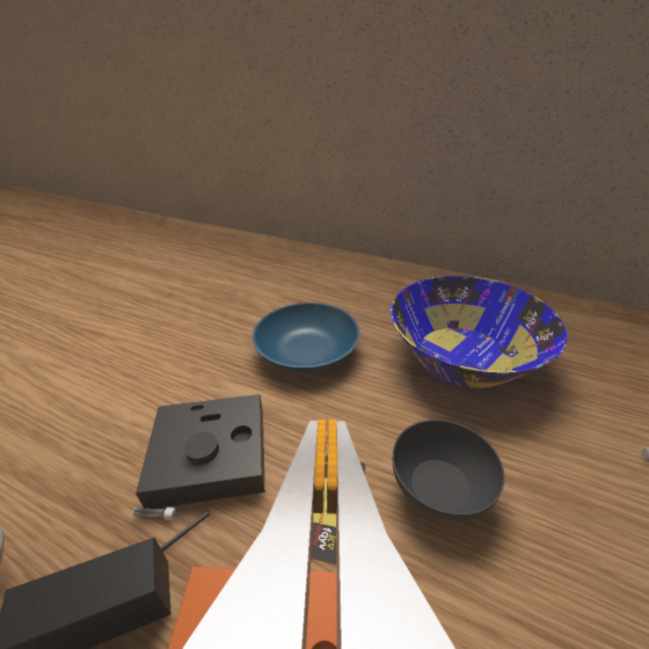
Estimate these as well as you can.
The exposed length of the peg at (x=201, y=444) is 0.9 centimeters.
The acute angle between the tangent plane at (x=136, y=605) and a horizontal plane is 89°.
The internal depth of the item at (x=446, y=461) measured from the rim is 3.1 centimeters.
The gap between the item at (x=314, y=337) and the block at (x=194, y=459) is 4.1 centimeters.
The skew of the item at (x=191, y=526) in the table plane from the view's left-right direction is 44°.
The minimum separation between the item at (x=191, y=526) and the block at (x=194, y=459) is 1.0 centimeters.
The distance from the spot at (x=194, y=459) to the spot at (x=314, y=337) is 21.6 centimeters.
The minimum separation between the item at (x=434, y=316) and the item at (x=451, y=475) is 5.0 centimeters.
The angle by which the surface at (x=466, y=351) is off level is 0°.
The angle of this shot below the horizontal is 36°.
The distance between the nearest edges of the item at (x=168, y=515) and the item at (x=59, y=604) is 2.9 centimeters.
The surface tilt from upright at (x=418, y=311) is 34°.
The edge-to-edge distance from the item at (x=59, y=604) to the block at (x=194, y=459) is 4.3 centimeters.
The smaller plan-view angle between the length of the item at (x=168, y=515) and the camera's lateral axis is 4°.
